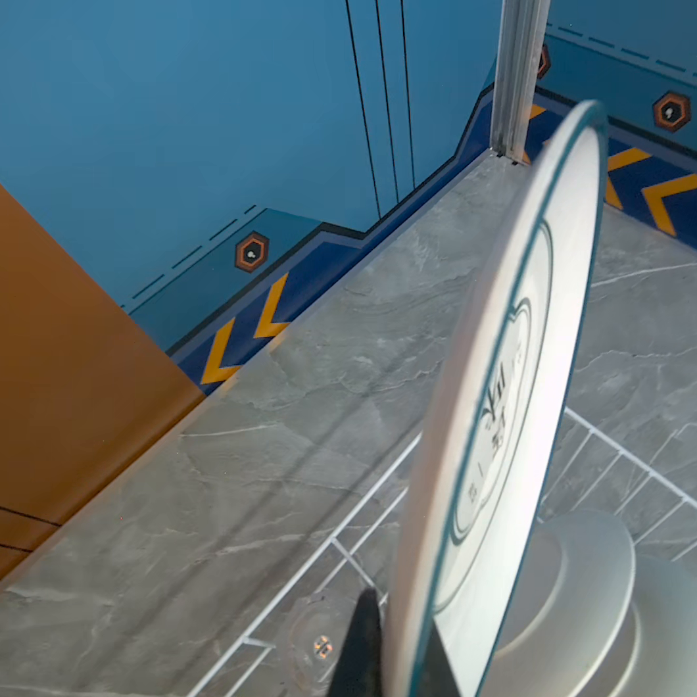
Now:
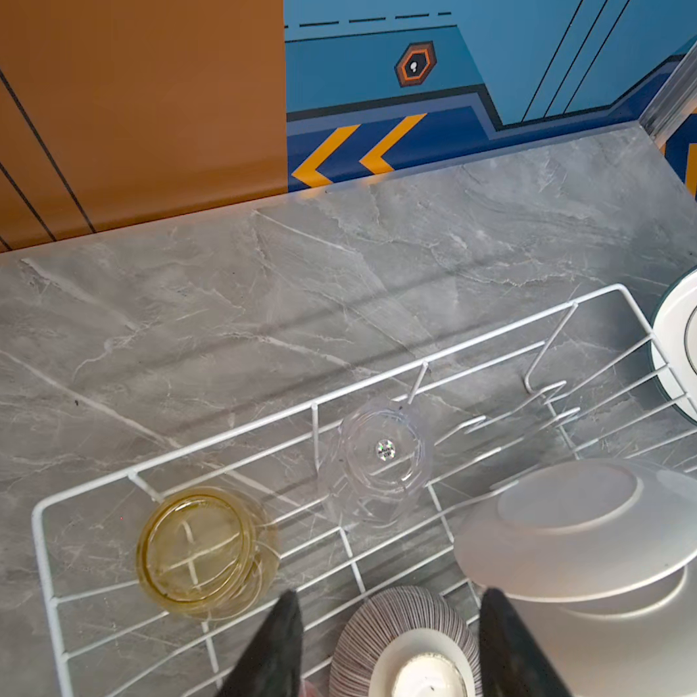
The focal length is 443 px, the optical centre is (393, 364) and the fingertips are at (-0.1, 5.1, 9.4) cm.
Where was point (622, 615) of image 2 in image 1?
out of view
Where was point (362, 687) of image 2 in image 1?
out of view
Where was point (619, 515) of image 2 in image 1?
[554, 601]
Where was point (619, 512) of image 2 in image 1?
[554, 596]
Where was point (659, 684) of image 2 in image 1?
out of view
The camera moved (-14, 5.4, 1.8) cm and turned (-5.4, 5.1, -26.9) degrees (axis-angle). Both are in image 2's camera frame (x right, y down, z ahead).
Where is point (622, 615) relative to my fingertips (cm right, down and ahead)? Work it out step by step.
Match in image 1: out of view, so can't triangulate
Depth by eye ≈ 26.8 cm
Right of the camera ≈ 13.9 cm
Down from the camera ≈ 14.2 cm
Offset = (right, down, depth) - fingertips = (13.9, 14.2, 26.8) - (-0.1, 5.1, 9.4) = (14.0, 9.1, 17.4) cm
Would closing now pinch that exact spot? no
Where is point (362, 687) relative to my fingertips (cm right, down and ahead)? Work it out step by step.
Match in image 1: out of view, so can't triangulate
Depth by eye ≈ 28.2 cm
Right of the camera ≈ -1.9 cm
Down from the camera ≈ 19.3 cm
Offset = (right, down, depth) - fingertips = (-1.9, 19.3, 28.2) - (-0.1, 5.1, 9.4) = (-1.8, 14.2, 18.8) cm
Would closing now pinch that exact spot? no
